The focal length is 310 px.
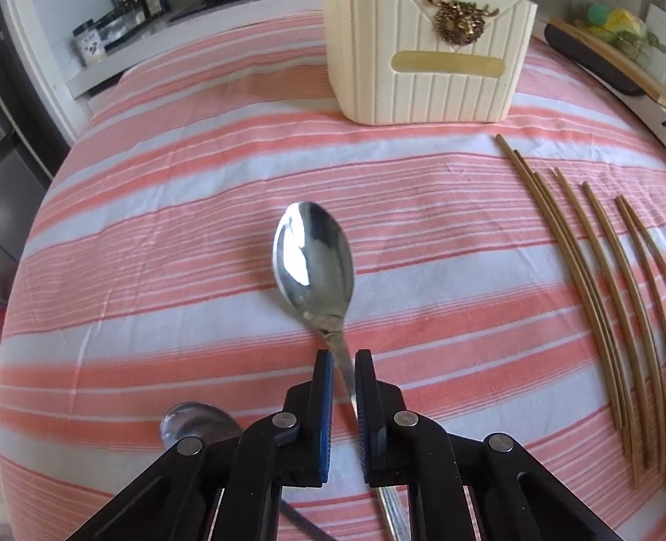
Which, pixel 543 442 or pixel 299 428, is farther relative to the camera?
pixel 543 442

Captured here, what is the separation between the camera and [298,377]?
5.36 inches

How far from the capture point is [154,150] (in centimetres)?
23.6

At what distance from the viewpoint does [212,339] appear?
14.7cm

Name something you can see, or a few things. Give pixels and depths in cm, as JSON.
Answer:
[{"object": "steel spoon", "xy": [313, 260], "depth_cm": 15.8}, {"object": "cream ribbed utensil holder", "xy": [422, 51], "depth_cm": 17.0}]

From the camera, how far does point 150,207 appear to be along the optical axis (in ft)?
0.65

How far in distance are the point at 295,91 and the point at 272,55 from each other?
13.2cm

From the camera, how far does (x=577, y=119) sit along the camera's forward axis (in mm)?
240

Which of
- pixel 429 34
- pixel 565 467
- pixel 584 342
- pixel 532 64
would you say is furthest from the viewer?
pixel 532 64

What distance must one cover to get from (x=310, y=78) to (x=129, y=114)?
23.7 cm

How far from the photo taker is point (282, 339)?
5.74 inches

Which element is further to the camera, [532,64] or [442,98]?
[532,64]

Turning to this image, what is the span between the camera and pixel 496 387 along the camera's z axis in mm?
125

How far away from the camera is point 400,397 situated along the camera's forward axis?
8.6cm

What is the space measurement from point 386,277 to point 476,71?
0.18 metres

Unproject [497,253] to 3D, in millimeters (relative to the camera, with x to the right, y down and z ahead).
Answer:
(96, -11, 161)

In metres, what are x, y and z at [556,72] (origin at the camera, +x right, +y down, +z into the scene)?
(0.351, -0.322, 0.315)

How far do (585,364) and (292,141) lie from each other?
0.812 ft
